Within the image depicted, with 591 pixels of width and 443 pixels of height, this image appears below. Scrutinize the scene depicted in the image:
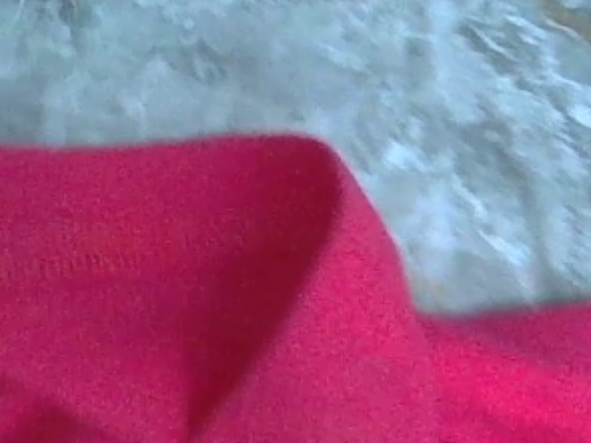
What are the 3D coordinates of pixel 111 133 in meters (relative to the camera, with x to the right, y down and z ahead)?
(-0.033, -0.016, 0.144)

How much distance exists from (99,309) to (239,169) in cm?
3.4

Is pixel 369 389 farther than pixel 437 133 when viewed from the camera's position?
No

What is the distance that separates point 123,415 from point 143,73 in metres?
0.06

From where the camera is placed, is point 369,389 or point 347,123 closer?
point 369,389

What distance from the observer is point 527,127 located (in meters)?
0.18

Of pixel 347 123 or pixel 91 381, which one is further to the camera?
pixel 347 123

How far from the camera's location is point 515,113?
0.18 meters

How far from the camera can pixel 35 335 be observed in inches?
5.20

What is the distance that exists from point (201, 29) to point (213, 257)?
0.141 ft

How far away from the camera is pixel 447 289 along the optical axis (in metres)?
0.17

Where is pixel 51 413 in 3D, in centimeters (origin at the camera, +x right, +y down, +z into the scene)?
(-4.1, 3.2, 13.6)

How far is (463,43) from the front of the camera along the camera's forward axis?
0.17m

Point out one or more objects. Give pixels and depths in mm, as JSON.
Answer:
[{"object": "shirt", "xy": [11, 299], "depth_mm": 130}]

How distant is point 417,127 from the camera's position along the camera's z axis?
6.62 inches

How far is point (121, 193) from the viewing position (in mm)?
136

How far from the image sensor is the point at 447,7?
0.17 m

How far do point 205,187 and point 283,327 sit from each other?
0.094ft
